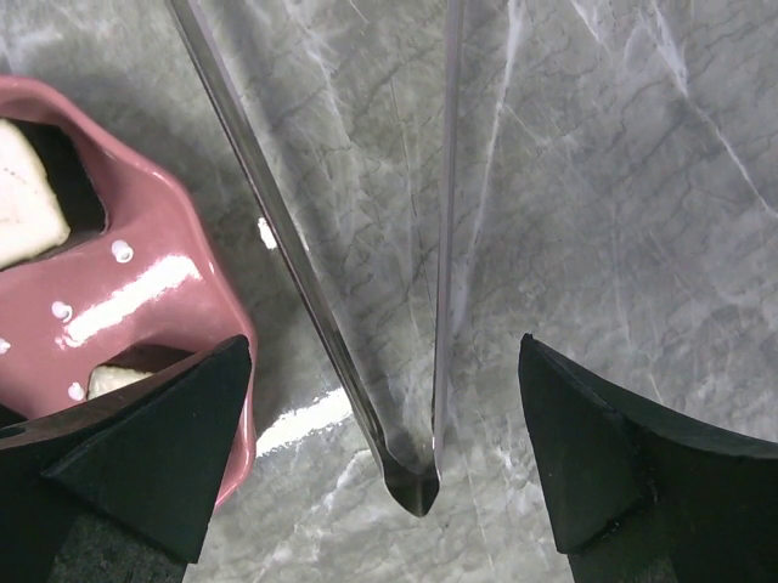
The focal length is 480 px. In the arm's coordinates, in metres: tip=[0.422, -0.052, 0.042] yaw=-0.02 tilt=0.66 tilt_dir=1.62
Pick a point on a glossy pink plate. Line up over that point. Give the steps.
Glossy pink plate: at (141, 284)
Spot straight below the gripper: (390, 320)
Gap right in the picture ≈ -0.088 m
Gap up in the picture ≈ 0.015 m
Picture right, in the arm's axes = (cos(yaw), sin(yaw)) = (cos(-0.02), sin(-0.02)) = (1.000, -0.020)
Picture up, in the arm's axes = (-sin(yaw), cos(yaw)) = (0.020, 1.000)
Move = gap right × picture right + gap up × picture up = -0.088 × (1.000, -0.020) + 0.015 × (0.020, 1.000) = (-0.088, 0.017) m
Target = tip + move = (0.422, -0.052) + (-0.088, 0.017) = (0.334, -0.035) m
Distance to move = √((-0.088)² + 0.017²) = 0.090 m
Already lined up (within 0.02 m)? 0.090 ≥ 0.02, so no
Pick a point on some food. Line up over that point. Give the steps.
Food: at (33, 225)
Spot straight below the gripper: (390, 320)
Gap right in the picture ≈ -0.106 m
Gap up in the picture ≈ 0.039 m
Picture right, in the arm's axes = (cos(yaw), sin(yaw)) = (cos(-0.02), sin(-0.02)) = (1.000, -0.020)
Picture up, in the arm's axes = (-sin(yaw), cos(yaw)) = (0.020, 1.000)
Move = gap right × picture right + gap up × picture up = -0.106 × (1.000, -0.020) + 0.039 × (0.020, 1.000) = (-0.105, 0.041) m
Target = tip + move = (0.422, -0.052) + (-0.105, 0.041) = (0.317, -0.011) m
Distance to move = √((-0.105)² + 0.041²) = 0.113 m
Already lined up (within 0.02 m)? 0.113 ≥ 0.02, so no
